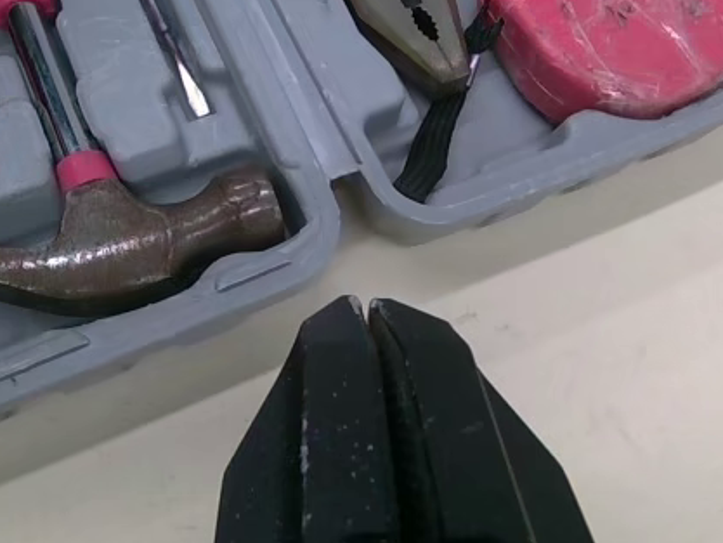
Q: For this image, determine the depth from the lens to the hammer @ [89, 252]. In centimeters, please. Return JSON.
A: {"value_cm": 13.4}
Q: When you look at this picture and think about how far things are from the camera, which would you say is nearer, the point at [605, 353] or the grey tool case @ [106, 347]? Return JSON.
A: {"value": "grey tool case @ [106, 347]"}
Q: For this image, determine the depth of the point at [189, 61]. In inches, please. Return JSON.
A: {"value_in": 6.1}
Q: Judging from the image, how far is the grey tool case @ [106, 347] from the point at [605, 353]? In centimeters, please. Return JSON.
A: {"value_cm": 11.0}
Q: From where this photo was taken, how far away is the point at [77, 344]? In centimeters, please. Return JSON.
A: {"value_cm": 12.8}
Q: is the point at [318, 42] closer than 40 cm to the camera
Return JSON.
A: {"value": true}
